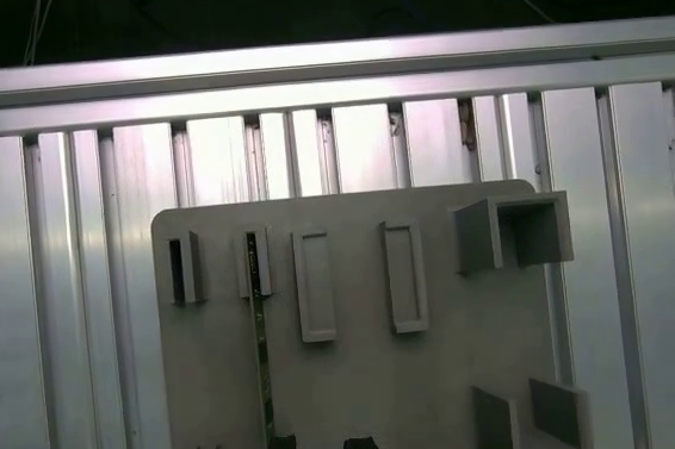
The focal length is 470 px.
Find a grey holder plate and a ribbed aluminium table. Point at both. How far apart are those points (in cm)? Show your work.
Grey holder plate: pixel (365, 379), depth ≈ 24.8 cm
Ribbed aluminium table: pixel (30, 342), depth ≈ 24.9 cm
Offset in the image plane ≈ 17.9 cm
Depth offset = 24.9 − 24.8 = 0.1 cm
Total distance = √(offset in the image plane² + depth offset²) = √(17.9² + 0.1²) = 17.9 cm
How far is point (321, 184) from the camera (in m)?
0.26
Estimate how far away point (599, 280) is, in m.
0.26
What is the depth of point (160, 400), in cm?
25.1
